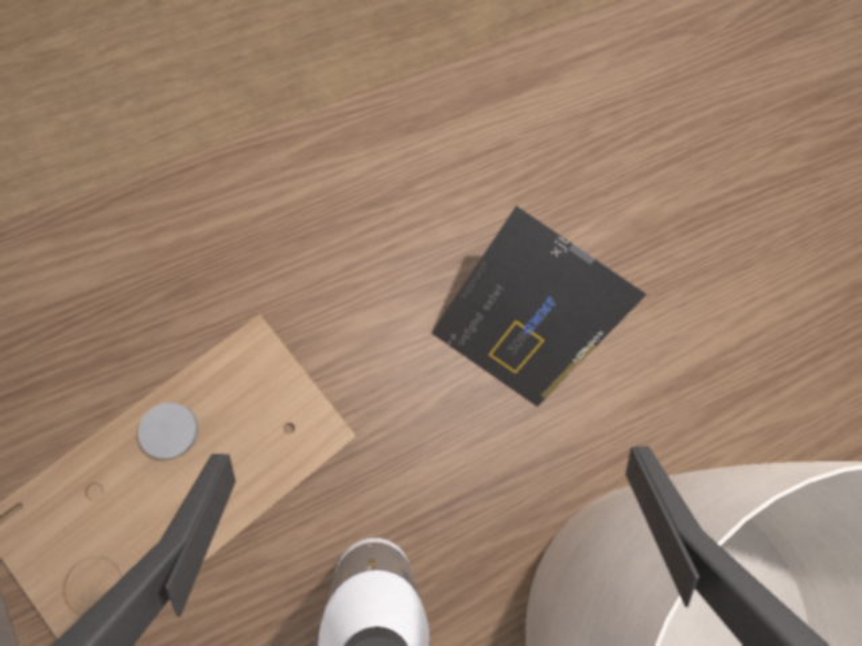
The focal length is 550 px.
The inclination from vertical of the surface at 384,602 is 20°.
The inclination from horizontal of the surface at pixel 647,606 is 89°.
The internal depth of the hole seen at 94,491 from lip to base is 0.4 centimeters.
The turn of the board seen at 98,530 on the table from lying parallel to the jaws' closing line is 39°.
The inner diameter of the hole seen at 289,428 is 0.8 centimeters.
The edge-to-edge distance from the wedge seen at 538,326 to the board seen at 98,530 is 8.4 centimeters.
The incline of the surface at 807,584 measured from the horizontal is 79°.
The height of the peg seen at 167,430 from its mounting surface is 0.7 centimeters.
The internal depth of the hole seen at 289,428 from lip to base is 0.6 centimeters.
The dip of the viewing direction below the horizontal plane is 76°.
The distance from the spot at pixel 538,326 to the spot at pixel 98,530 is 29.7 centimeters.
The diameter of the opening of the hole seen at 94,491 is 1.1 centimeters.
